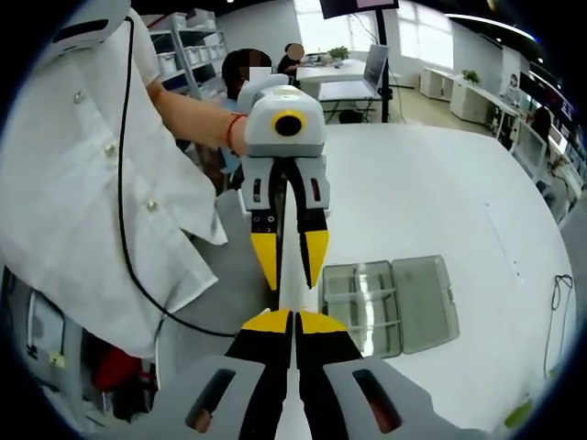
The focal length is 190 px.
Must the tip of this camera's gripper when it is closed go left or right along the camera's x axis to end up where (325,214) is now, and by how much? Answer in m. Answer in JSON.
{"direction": "right", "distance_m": 0.025}

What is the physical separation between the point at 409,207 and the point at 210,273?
428 mm

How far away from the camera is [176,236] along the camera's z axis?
199 millimetres

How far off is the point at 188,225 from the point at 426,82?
16.443 ft

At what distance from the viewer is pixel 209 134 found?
26.3 centimetres

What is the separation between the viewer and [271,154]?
0.177 metres

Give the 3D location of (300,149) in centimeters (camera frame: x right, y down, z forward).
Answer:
(0.6, -7.0, 17.4)

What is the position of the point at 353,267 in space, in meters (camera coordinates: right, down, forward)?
(0.097, 0.070, 0.302)

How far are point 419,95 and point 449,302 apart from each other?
4.857 meters

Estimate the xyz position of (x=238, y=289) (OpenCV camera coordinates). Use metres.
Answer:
(-0.086, 0.099, 0.275)

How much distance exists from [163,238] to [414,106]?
154.43 inches

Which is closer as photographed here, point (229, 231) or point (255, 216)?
point (255, 216)

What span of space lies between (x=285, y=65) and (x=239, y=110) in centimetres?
333.2

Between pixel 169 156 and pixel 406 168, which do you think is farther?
pixel 406 168

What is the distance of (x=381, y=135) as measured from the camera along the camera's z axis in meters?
0.608

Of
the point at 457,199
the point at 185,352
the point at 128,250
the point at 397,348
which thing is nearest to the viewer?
the point at 128,250

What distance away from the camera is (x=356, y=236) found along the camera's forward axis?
0.380 meters

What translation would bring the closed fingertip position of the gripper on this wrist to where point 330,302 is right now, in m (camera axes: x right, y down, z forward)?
(0.056, 0.067, 0.175)

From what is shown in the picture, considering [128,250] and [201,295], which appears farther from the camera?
[201,295]

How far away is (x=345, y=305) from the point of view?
300 millimetres

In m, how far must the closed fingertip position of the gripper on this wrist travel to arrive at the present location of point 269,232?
0.069

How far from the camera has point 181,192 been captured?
21.0cm

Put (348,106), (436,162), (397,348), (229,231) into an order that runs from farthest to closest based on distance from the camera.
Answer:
(348,106), (436,162), (229,231), (397,348)

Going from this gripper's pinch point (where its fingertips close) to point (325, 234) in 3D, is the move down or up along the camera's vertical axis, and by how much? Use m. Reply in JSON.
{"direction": "up", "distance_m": 0.053}

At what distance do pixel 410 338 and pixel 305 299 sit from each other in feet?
0.630

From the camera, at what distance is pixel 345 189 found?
46.7cm

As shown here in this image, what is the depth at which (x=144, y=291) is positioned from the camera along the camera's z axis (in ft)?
0.513
